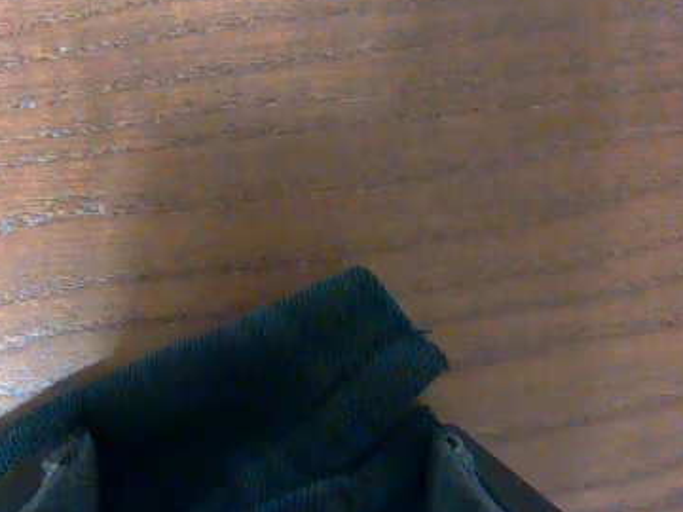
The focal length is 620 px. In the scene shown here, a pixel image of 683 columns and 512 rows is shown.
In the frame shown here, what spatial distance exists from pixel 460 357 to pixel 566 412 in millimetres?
20

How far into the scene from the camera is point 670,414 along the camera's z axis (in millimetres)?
108

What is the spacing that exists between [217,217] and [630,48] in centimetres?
7.3

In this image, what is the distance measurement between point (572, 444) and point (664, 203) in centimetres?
4.2

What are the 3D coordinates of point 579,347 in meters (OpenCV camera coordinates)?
(0.038, 0.015, 0.106)

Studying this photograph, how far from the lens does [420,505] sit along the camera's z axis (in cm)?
9.9

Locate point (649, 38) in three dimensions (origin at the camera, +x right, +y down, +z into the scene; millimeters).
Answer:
(50, -36, 107)

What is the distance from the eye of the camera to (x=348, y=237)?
0.101 metres

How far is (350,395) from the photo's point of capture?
9.8 cm

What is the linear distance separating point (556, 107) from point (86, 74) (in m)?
0.077

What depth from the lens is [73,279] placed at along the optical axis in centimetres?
9.5

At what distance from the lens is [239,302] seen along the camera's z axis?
98 mm

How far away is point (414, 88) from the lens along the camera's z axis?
0.102 m

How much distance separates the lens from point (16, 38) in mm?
93

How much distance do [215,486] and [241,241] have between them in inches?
1.53

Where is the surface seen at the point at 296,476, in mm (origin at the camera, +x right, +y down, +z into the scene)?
(-7, 35, 96)

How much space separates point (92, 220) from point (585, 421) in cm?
8.7

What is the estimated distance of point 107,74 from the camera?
0.312 feet
